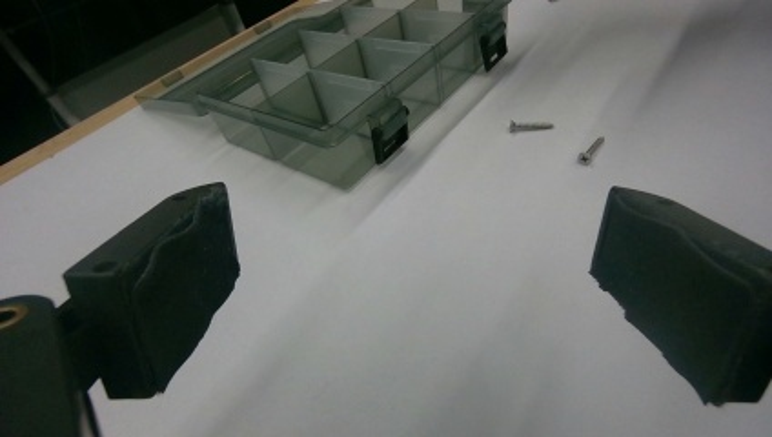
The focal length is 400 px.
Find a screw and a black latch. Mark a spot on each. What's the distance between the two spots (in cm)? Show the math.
Screw: at (585, 157), depth ~ 20.4 cm
Black latch: at (390, 133), depth ~ 21.4 cm
Gap across the image ~ 10.2 cm
Depth gap = 21.4 - 20.4 = 1.0 cm
Total distance = sqrt(gap across the image**2 + depth gap**2) = sqrt(10.2**2 + 1.0**2) = 10.2 cm
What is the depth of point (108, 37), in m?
1.438
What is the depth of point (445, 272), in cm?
17.2
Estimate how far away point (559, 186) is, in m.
0.195
